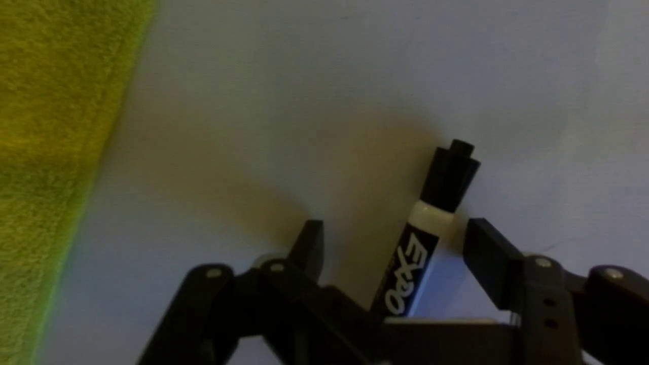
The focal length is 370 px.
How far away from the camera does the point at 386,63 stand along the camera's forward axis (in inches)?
5.96

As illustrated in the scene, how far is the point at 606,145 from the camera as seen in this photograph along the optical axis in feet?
0.541

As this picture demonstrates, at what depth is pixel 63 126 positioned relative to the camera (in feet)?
0.469

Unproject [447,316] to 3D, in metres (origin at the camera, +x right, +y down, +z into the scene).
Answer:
(0.057, 0.062, 0.174)

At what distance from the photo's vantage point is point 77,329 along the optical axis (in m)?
0.161

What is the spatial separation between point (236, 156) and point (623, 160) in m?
0.171

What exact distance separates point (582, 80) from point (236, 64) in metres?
0.145

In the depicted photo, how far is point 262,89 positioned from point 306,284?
80 mm

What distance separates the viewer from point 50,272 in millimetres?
154

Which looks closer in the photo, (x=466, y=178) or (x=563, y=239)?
(x=466, y=178)

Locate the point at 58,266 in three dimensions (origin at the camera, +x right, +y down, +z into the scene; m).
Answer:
(-0.111, 0.034, 0.154)

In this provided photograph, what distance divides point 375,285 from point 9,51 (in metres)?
0.171

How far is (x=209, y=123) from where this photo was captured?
0.492ft

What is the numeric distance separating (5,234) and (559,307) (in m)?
0.194

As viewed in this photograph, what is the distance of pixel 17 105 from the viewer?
14.0 centimetres

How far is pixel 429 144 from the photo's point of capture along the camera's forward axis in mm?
159

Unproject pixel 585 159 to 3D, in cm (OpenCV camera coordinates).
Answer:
(11.5, -1.1, 16.5)

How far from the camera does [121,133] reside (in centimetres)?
14.8

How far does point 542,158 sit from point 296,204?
110 millimetres

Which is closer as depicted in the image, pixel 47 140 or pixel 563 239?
pixel 47 140
